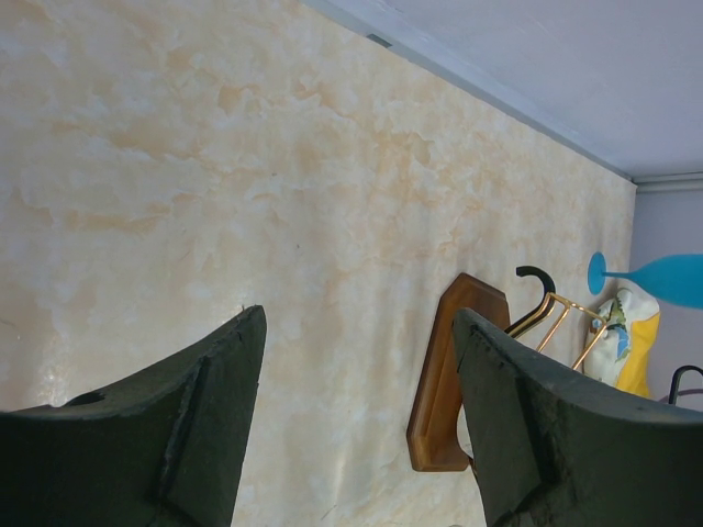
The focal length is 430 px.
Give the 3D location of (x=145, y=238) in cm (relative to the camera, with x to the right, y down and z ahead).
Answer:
(-13.3, -1.6, 26.8)

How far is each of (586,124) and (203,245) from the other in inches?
22.70

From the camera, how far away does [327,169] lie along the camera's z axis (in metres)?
0.356

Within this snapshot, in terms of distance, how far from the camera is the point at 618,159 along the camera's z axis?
76.6 centimetres

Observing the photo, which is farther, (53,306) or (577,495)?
(53,306)

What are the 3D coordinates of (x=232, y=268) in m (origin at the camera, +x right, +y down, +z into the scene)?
(-0.089, 0.003, 0.308)

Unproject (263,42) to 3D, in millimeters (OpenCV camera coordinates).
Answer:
(-69, -162, 311)

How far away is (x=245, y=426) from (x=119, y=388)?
5.3cm

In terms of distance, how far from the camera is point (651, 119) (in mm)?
588

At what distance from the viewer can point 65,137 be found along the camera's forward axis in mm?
238

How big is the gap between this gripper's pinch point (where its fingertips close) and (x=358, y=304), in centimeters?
23.9

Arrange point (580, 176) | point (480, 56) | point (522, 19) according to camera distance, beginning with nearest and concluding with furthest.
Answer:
point (522, 19) < point (480, 56) < point (580, 176)

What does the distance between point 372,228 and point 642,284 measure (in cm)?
52.7

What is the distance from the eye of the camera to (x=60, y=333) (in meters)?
0.243

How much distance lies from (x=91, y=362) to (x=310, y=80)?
25.3cm

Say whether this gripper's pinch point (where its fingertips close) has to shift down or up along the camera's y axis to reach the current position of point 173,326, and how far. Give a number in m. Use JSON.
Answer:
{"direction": "down", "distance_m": 0.022}

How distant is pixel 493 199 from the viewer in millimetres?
517

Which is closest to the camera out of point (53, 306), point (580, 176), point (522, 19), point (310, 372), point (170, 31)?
point (53, 306)

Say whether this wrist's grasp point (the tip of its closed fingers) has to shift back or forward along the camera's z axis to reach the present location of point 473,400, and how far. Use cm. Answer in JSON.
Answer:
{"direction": "back", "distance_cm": 2.8}

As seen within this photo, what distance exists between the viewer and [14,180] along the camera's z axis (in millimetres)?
225

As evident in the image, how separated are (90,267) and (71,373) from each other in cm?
6.3

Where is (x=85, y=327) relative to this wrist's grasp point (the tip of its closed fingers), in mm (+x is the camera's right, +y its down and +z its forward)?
(-161, 18, 101)

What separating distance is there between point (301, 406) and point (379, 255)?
150 mm

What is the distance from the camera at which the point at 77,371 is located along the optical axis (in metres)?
0.249

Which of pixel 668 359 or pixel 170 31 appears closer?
pixel 170 31

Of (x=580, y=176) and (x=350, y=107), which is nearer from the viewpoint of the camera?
(x=350, y=107)

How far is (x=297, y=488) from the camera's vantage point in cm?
35.7
